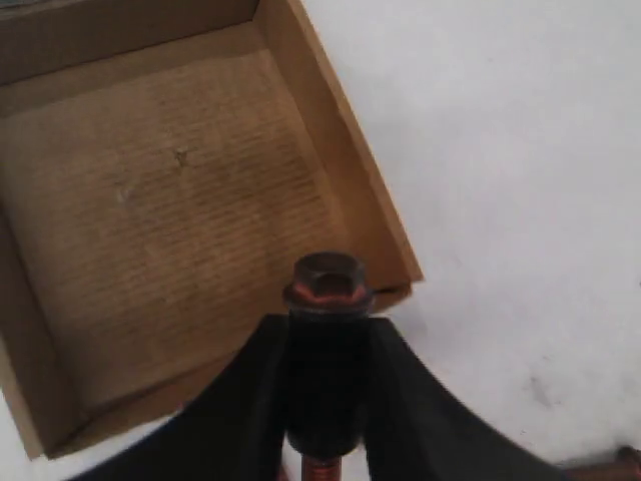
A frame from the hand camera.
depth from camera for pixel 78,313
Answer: Looks like 21.4cm.
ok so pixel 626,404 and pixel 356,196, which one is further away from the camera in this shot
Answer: Pixel 626,404 sits farther back.
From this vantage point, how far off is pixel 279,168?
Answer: I'd say 24.9cm.
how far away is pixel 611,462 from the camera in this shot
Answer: The depth is 24.3cm.
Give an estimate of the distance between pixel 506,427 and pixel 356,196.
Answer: They're about 13.6cm apart.
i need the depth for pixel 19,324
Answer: That's 19.2cm.
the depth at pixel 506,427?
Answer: Pixel 506,427 sits about 24.5cm away.
